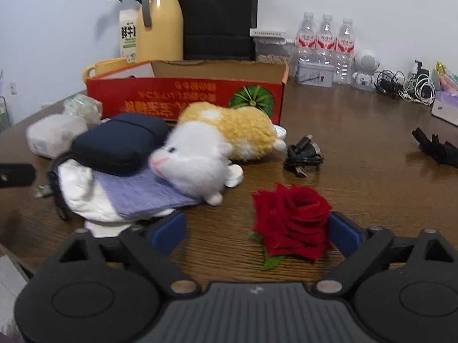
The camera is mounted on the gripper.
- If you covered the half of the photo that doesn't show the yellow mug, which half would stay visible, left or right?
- left
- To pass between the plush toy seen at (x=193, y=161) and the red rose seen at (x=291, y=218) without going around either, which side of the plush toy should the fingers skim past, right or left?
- right
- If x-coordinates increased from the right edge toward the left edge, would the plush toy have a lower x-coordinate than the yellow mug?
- yes
